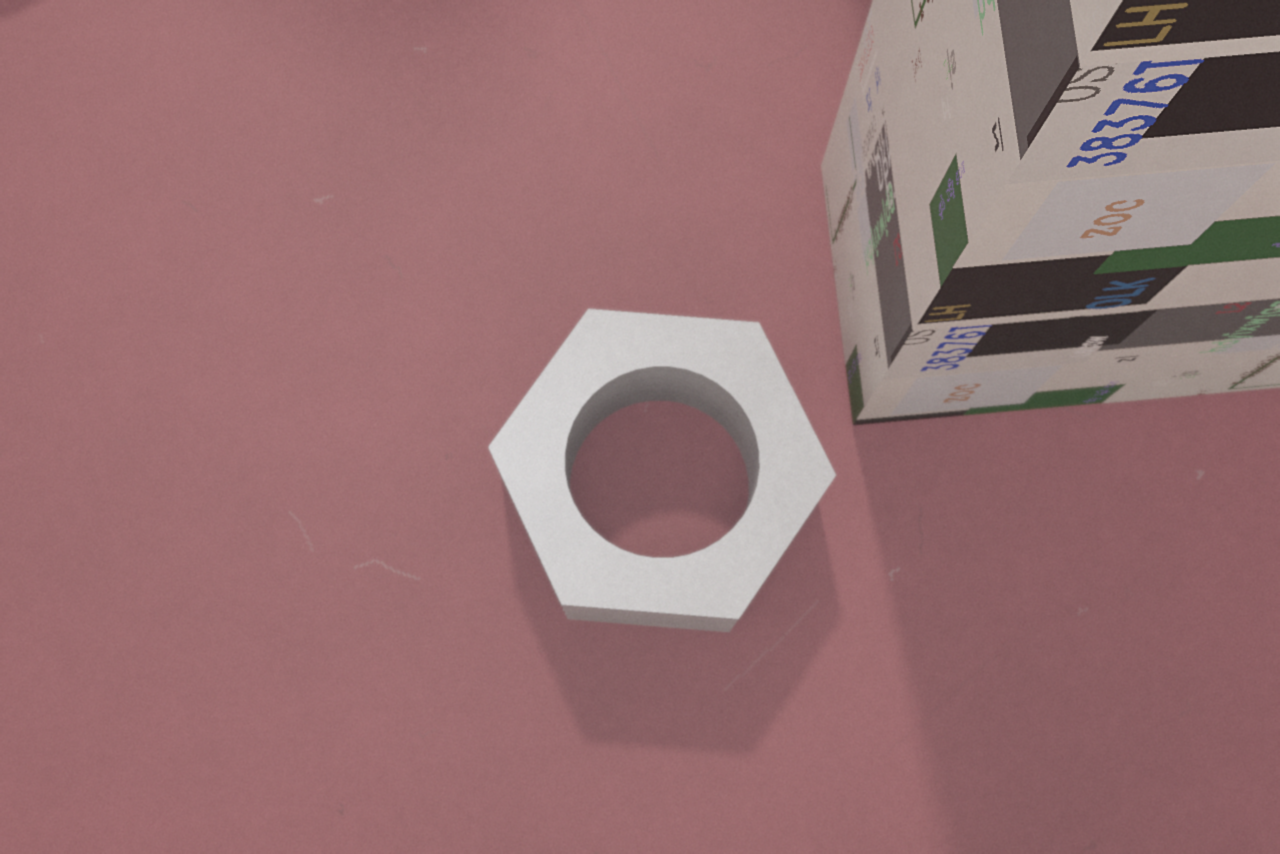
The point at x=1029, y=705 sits 229 millimetres from the camera.
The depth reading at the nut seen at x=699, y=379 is 220 millimetres.
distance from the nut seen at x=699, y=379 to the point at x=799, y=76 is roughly 55 millimetres
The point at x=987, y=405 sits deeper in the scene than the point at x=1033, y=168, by 94 millimetres.
